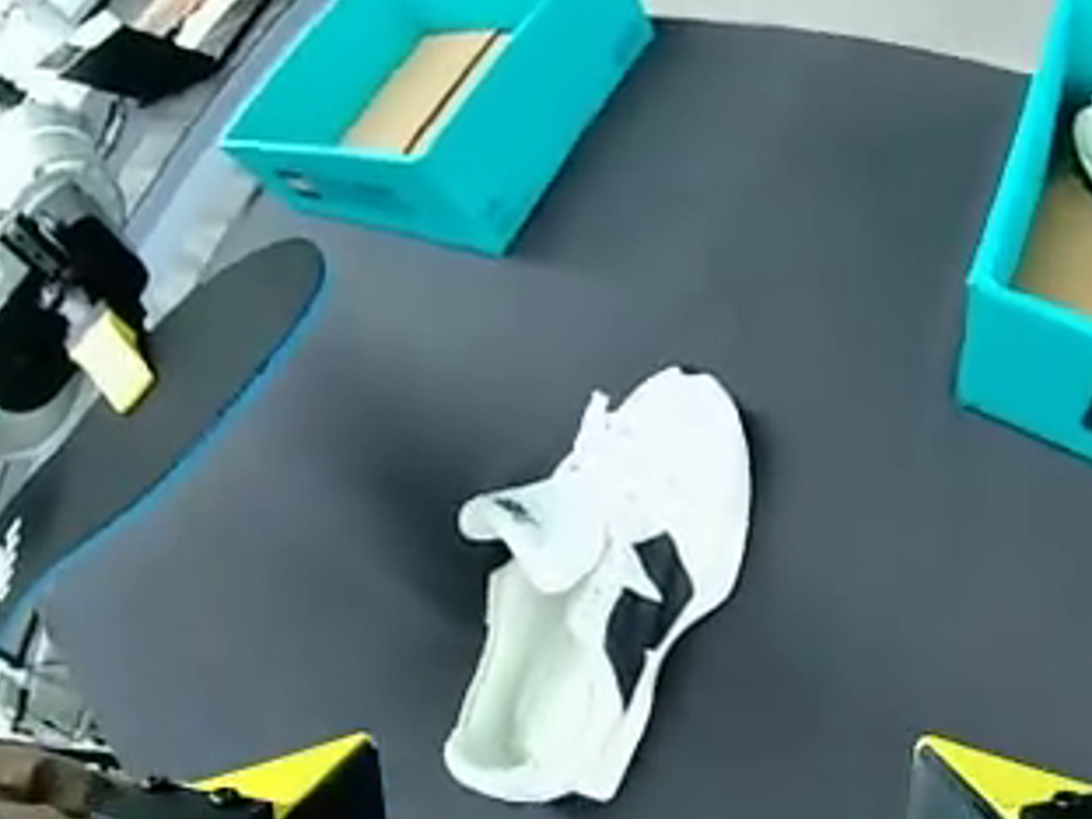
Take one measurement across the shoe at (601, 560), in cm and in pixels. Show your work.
True size ≈ 24.6 cm
Edges: (587, 797), (611, 406)
Size in the image = sqrt((611 - 587)^2 + (797 - 406)^2) = 392 px
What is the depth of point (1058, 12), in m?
0.362
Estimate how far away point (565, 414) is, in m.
0.548
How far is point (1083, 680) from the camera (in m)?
0.375
